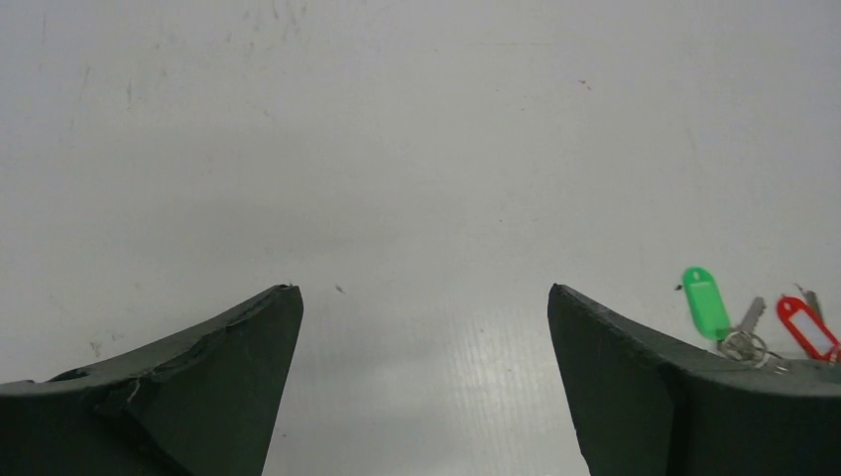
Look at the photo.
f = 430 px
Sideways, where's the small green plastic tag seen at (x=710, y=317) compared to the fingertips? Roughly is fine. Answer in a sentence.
The left/right gap between the gripper fingers and the small green plastic tag seen at (x=710, y=317) measures 19 centimetres right.
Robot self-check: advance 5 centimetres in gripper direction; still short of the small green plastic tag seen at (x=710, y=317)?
Yes
